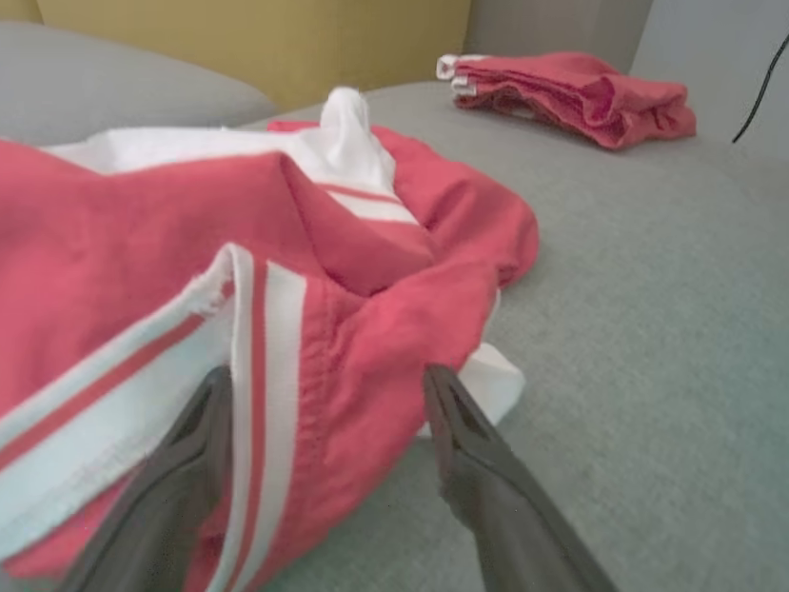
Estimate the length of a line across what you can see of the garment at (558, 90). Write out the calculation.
Actual span ≈ 21.3 cm
Endpoints: (441, 57), (695, 129)
Span in the image = sqrt((695 - 441)^2 + (129 - 57)^2) = 264 px
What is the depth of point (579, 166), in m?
0.312
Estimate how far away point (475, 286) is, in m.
0.126
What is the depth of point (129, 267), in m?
0.098
